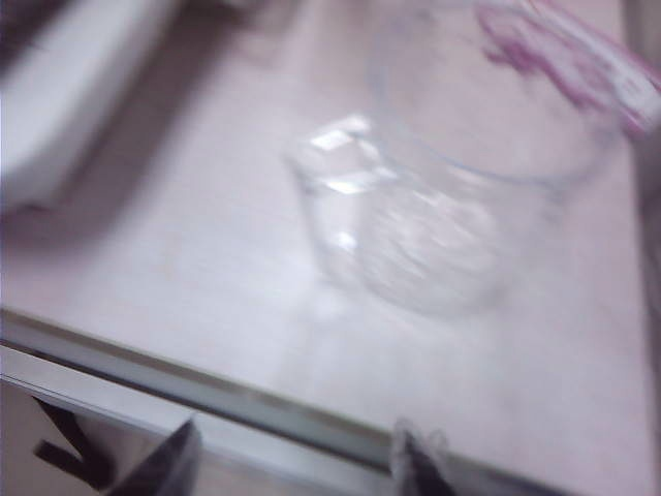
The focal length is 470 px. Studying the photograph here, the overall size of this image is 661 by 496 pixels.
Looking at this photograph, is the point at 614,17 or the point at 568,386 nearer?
the point at 568,386

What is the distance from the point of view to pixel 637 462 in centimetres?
18.5

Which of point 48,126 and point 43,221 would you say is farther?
point 43,221

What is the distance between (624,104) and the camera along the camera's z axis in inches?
10.99

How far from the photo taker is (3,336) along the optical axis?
194mm

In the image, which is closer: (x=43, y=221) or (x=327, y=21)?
(x=43, y=221)

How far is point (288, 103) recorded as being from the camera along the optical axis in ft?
0.871

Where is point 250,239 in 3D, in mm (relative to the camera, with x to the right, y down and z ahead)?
(-42, -5, 222)

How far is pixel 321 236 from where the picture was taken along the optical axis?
226mm

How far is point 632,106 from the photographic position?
0.916ft

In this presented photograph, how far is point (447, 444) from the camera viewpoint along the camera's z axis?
0.184 m

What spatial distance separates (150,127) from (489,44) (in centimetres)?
21.5

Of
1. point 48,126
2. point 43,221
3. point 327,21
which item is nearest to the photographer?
point 48,126

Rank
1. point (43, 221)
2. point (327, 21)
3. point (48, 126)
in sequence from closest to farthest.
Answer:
point (48, 126), point (43, 221), point (327, 21)

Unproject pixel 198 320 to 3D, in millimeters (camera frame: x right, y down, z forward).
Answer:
(-60, 30, 200)

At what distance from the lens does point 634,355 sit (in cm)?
20.8

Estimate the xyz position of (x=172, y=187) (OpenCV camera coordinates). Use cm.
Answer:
(-8.2, -3.1, 23.2)

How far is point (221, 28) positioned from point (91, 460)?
83.8 cm

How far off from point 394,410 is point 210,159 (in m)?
0.152

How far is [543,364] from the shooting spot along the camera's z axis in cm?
20.3

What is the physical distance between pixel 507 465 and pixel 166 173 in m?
0.201

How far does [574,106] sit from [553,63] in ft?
0.101

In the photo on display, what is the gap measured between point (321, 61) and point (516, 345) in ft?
0.641
